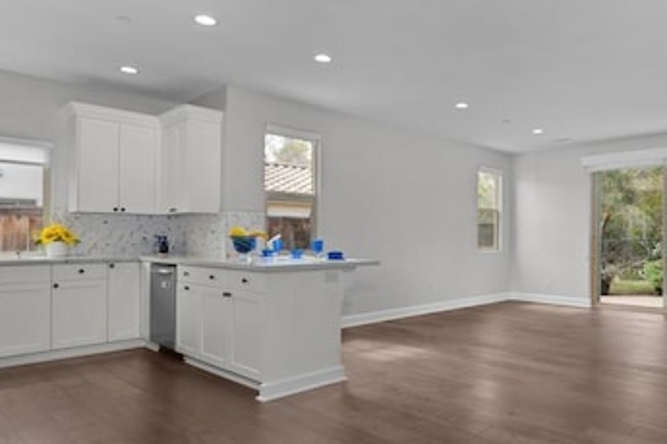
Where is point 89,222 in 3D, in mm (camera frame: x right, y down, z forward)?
(-2420, 24, 5845)

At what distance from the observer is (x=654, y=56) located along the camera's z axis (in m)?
3.94

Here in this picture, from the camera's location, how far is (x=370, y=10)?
3604 millimetres

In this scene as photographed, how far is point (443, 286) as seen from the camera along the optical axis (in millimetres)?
7763

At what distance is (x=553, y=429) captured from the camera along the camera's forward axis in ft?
8.99

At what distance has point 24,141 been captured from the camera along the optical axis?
5.57 meters

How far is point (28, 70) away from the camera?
553 cm

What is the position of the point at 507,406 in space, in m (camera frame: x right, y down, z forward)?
(1.20, 1.26, 3.19)

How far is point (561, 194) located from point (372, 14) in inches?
228

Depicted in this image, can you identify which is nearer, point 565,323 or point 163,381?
point 163,381

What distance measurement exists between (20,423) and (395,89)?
4.19 metres

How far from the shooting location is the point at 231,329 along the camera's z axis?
412 cm

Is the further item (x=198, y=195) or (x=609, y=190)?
(x=609, y=190)

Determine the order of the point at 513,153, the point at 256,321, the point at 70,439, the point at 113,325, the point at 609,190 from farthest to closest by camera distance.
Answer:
the point at 513,153, the point at 609,190, the point at 113,325, the point at 256,321, the point at 70,439

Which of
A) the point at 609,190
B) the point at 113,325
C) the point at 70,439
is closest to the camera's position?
the point at 70,439

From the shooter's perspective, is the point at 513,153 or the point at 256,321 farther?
the point at 513,153

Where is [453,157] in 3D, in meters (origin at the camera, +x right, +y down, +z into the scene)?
(2.02, -1.06, 7.99)

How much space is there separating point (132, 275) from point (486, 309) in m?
4.94

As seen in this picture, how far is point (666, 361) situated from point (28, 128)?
21.3 feet

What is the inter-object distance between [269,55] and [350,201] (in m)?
2.47

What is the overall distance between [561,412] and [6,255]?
5.27 m

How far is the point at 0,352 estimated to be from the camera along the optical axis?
490 centimetres

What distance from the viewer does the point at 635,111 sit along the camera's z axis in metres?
5.61
